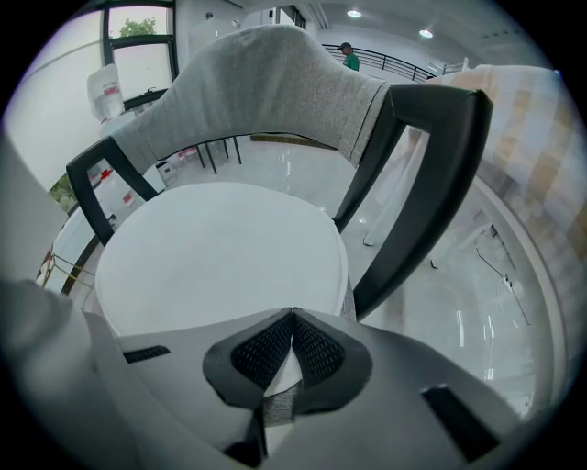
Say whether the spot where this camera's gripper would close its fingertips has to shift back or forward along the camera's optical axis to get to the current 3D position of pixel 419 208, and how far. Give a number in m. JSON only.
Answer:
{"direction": "back", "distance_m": 0.036}

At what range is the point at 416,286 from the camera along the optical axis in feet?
1.910

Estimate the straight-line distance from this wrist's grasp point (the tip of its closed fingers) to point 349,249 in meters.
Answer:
0.706

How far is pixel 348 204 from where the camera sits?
213mm

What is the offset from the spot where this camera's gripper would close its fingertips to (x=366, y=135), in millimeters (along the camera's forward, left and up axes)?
(26, -94, 177)

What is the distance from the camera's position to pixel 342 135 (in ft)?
0.561

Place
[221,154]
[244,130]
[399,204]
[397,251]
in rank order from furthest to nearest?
[221,154] > [399,204] > [244,130] > [397,251]

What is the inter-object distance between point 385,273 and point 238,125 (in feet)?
1.260

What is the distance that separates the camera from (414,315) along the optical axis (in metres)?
0.497

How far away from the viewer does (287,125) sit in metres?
0.233

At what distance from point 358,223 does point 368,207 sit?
22.1 cm

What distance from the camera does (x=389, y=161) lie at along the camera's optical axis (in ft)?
1.460

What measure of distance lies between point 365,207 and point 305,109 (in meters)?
0.920

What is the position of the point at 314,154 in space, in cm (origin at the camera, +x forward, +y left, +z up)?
(164.6, -26.6, 110.0)

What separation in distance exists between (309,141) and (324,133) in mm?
2094

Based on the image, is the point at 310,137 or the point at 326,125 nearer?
the point at 326,125

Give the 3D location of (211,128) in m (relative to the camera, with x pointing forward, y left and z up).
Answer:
(0.245, 0.194, 0.260)

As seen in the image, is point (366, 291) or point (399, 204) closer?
point (366, 291)

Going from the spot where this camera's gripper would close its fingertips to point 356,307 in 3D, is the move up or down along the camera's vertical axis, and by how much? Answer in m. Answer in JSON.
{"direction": "down", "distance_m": 0.027}

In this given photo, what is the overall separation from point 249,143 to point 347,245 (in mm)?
2164

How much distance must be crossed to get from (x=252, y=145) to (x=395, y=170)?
81.87 inches

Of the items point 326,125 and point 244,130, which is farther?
point 244,130

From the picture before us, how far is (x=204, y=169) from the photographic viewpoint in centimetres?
131.6

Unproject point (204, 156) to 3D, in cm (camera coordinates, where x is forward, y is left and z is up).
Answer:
(130.7, 104.6, 95.5)

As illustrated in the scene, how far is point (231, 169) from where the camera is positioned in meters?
1.330

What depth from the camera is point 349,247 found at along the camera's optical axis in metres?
0.745

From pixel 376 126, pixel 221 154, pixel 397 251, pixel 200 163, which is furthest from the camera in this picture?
pixel 221 154
